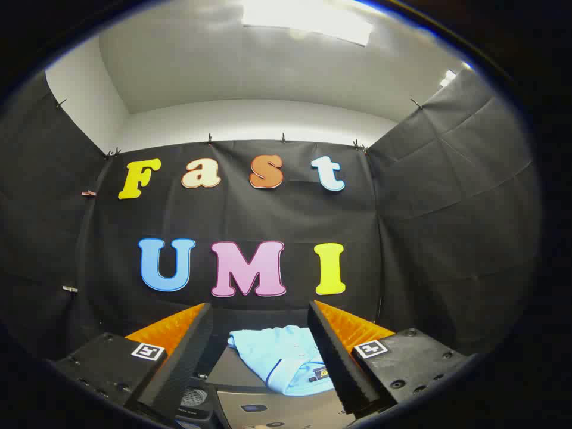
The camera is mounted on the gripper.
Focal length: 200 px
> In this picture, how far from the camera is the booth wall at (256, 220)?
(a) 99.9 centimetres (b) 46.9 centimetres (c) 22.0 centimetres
a
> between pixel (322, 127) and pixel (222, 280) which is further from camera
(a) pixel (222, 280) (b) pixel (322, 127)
b
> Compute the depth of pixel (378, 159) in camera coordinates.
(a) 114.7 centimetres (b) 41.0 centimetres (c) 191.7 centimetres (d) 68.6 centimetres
a
